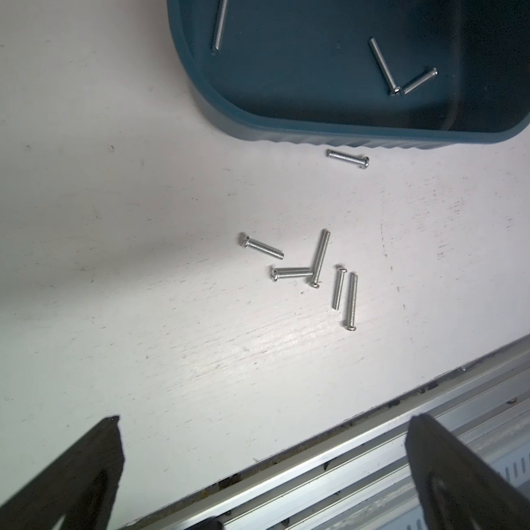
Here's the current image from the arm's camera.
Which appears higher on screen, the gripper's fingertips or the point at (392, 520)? The gripper's fingertips are higher in the photo.
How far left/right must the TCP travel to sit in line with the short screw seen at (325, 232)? I'd say 4.4 cm to the right.
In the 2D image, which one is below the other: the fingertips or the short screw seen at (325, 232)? The fingertips appear below the short screw seen at (325, 232) in the 2D image.
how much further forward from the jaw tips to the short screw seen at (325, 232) 15.7 cm ahead.
